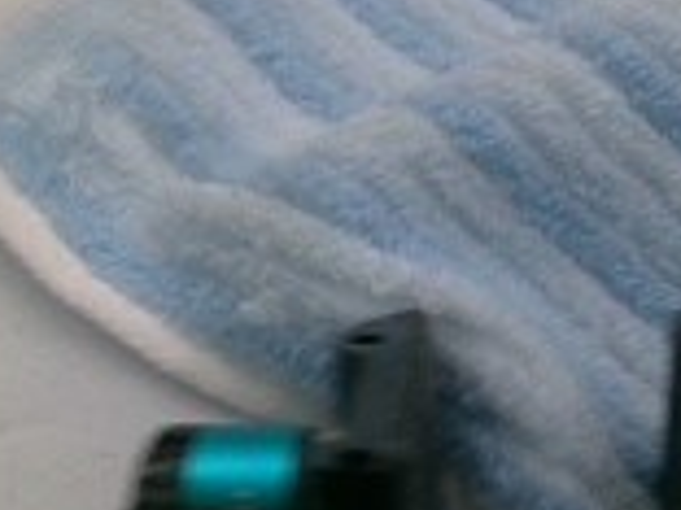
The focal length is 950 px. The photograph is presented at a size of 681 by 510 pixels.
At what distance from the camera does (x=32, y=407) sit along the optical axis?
0.120 meters

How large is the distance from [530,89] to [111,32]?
0.061 m

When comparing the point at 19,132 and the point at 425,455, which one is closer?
the point at 425,455

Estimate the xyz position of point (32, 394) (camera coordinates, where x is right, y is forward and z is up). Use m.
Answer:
(-0.037, 0.121, -0.017)

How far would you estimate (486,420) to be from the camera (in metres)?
0.095

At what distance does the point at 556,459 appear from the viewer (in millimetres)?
92

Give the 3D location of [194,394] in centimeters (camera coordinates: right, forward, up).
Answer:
(-1.5, 10.2, -1.5)

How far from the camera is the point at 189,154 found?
126 mm

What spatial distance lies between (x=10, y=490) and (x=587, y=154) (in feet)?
0.262

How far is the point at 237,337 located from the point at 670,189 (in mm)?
54

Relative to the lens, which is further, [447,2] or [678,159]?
[447,2]

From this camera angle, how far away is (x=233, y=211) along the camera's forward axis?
0.114m

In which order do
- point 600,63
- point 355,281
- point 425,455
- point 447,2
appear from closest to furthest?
point 425,455 → point 355,281 → point 600,63 → point 447,2

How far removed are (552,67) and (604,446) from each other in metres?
0.056

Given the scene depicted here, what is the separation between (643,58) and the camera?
0.411 ft

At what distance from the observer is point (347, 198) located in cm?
11.4

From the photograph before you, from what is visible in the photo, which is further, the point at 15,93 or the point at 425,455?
the point at 15,93

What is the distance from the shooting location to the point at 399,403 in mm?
79

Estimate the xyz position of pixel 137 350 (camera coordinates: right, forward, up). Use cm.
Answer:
(-2.2, 10.8, -1.1)

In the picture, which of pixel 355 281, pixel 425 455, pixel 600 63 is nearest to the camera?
pixel 425 455

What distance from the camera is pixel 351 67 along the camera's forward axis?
0.453 ft

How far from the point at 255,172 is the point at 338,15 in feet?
0.122
